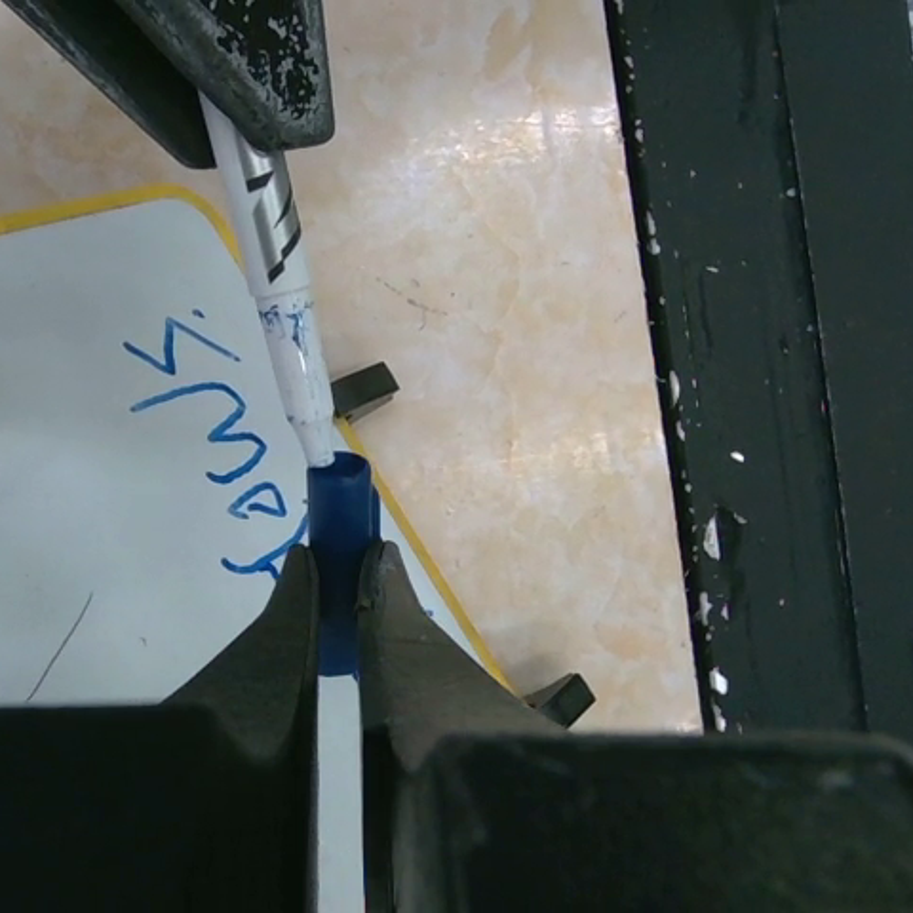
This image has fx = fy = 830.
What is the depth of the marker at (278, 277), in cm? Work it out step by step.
True span ~ 5.1 cm
Edge pixels: (245, 140), (323, 465)
Span in pixels = sqrt((323 - 245)**2 + (465 - 140)**2) = 334 px
Distance from the camera = focal length * true span / span in pixels = 830 * 5.1 / 334 = 12.7 cm
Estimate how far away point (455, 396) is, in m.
0.342
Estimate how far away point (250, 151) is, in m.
0.116
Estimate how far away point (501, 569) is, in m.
0.345
